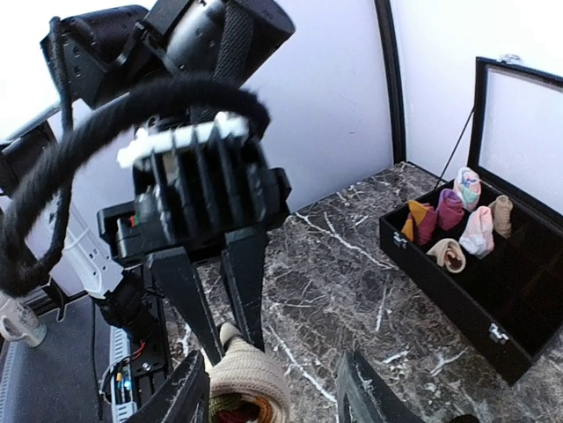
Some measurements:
What is the Euclidean distance between the black box at [457, 308] and the spot at pixel [156, 293]? I need it in centimeters. Close to 56.1 centimetres.
What is the Euclidean distance between the spot at pixel [377, 40] and the spot at pixel [339, 323]? I need it in centimeters. Close to 66.3 centimetres.
What is the Euclidean distance between the spot at pixel [120, 297] and the spot at pixel [142, 205]? I need it in centimeters. Close to 37.1 centimetres.
What is the Euclidean distance between the spot at pixel [497, 106] and the spot at pixel [308, 169]? I need it in centimeters. Close to 46.4 centimetres.
